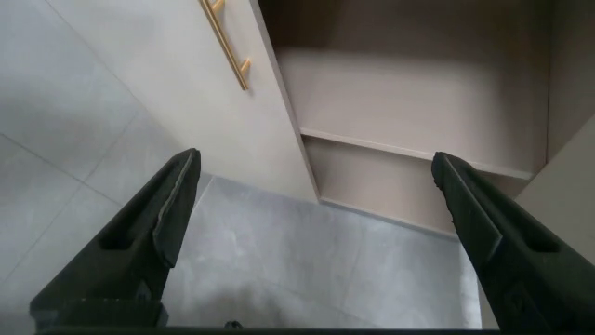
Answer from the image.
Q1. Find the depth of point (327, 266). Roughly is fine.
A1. Around 80 cm

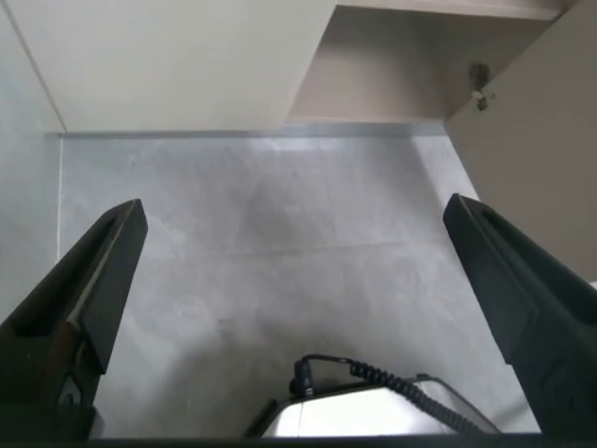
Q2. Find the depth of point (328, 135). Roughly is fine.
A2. Around 89 cm

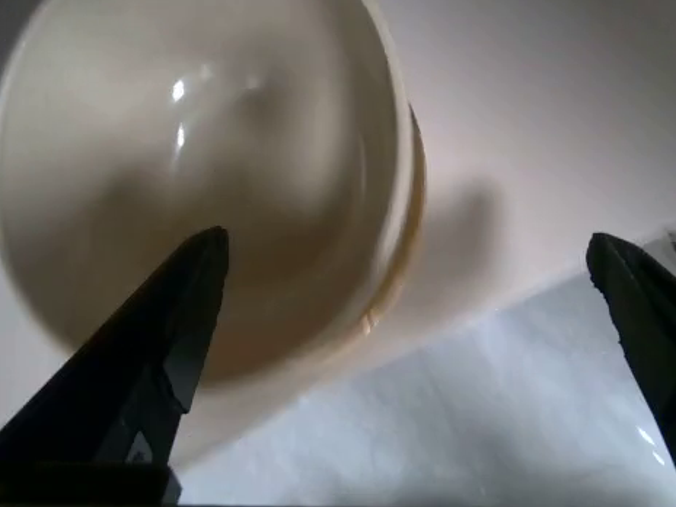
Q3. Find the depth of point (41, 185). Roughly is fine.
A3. Around 17 cm

